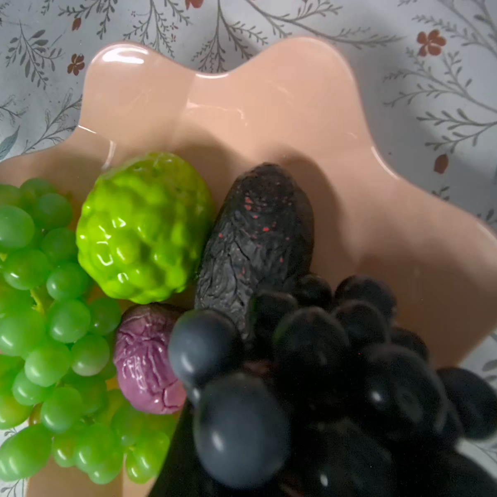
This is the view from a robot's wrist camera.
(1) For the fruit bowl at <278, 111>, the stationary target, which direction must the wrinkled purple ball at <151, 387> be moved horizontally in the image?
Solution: right
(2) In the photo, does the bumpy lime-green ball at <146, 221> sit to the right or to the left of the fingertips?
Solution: left
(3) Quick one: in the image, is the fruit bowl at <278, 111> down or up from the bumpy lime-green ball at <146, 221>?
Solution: up
